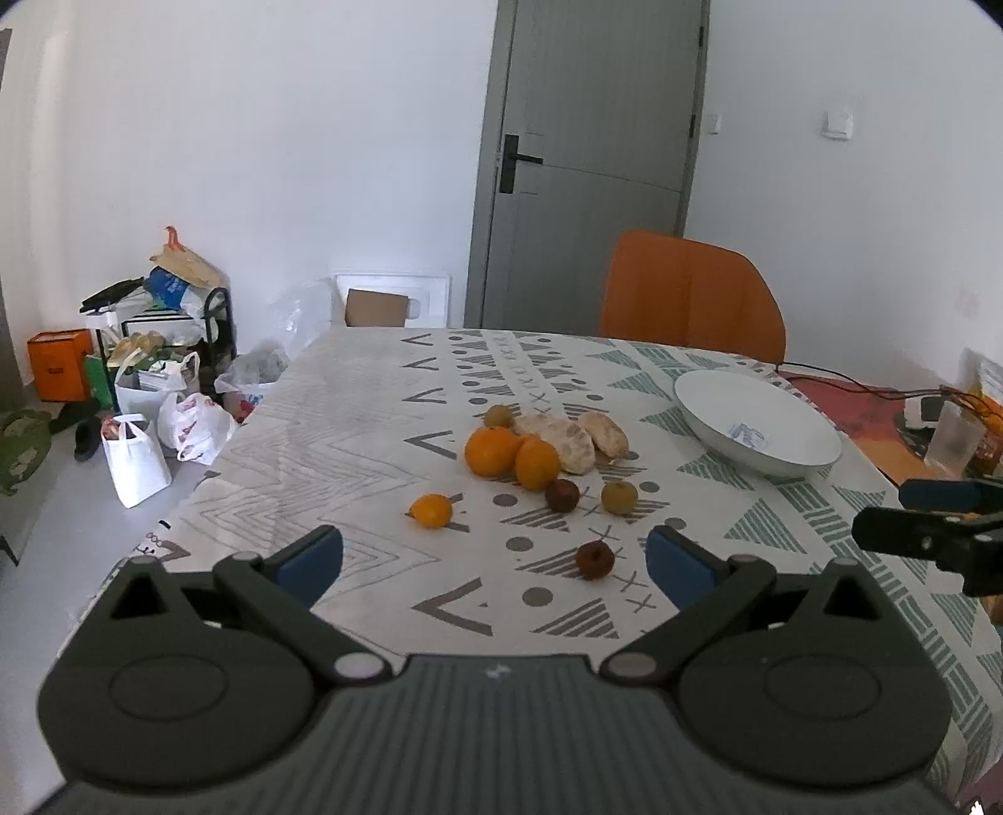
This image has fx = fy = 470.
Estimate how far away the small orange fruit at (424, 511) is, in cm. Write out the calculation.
Real span ≈ 3.1 cm
Edges: (407, 511), (452, 511)
Apparent span = 452 - 407 = 45 px
Depth = focal length · real span / apparent span = 470 · 3.1 / 45 = 32.4 cm
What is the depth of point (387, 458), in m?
0.367
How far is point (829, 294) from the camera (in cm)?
100.5
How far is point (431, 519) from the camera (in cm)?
30.4
